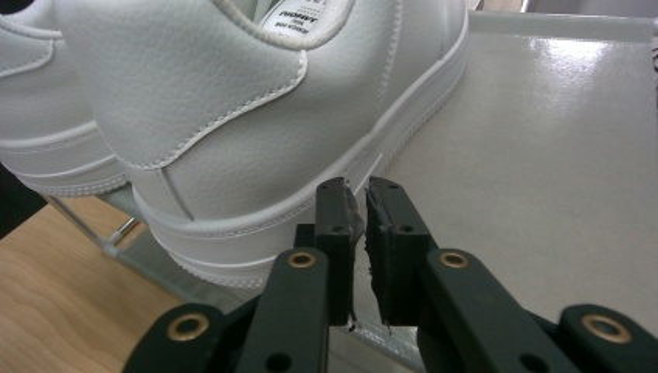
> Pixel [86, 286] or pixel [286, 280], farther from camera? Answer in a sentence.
Of pixel [86, 286] and pixel [286, 280], the one with the larger depth is pixel [86, 286].
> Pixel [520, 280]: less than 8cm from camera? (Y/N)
N
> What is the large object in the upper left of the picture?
It is a white shoe, with another one beside it.
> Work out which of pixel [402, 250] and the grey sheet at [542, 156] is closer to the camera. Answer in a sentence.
Of pixel [402, 250] and the grey sheet at [542, 156], the lower depth value goes to pixel [402, 250].
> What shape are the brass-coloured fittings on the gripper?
They are round rings with a hole in the middle.
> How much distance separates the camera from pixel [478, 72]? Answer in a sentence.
The distance from the camera to pixel [478, 72] is 21.8cm.
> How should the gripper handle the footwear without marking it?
Grip it gently by the edge of the collar or heel and lift slowly, so the jaws don't scuff the pale surface.
